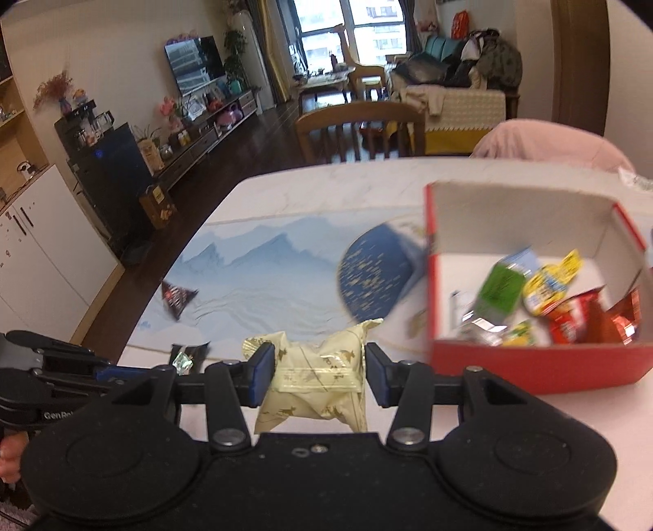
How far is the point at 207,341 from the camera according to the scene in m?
0.372

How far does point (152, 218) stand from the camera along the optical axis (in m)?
2.117

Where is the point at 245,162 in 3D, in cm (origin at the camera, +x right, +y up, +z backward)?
(-74.1, 113.8, -277.9)

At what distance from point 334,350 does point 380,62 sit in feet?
16.280

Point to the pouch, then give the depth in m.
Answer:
(316, 380), 0.125 m

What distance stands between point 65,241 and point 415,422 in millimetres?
2103

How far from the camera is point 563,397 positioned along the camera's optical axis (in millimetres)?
217

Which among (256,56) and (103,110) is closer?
(103,110)

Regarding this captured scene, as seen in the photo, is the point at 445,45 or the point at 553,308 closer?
the point at 553,308

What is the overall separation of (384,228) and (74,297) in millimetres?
1971

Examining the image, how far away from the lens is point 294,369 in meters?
0.128

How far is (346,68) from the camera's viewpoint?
10.869 ft

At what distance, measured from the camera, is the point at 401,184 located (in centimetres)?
53.0

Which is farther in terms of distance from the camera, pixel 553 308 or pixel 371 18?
pixel 371 18

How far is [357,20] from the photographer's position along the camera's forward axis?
3337 mm

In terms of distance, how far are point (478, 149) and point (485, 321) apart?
693 millimetres

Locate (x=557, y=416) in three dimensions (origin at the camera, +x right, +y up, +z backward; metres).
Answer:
(0.058, -0.034, -0.052)

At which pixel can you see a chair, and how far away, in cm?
(360, 119), 92.1 cm

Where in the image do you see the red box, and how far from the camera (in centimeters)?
(531, 368), 18.8 centimeters

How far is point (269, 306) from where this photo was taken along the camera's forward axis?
0.392 m
